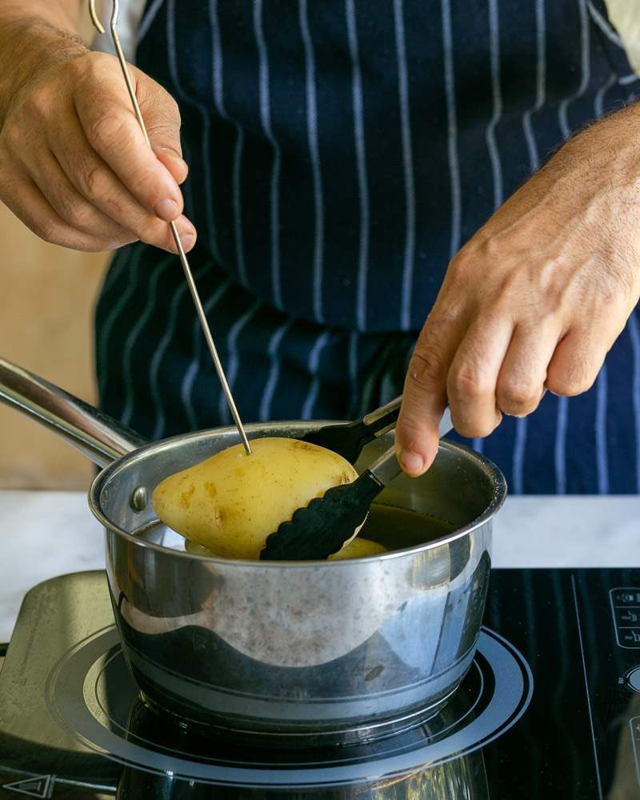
> Actual length of the cooktop cooking zone circle at pixel (146, 746), please. A rough figure will do. Answer in a sentence.
It comes to about 20 cm.
> Can you estimate how wide the kitchen tongs at pixel (335, 510) actually is? A rough figure will do. Tell me briefly.
Roughly 4 cm.
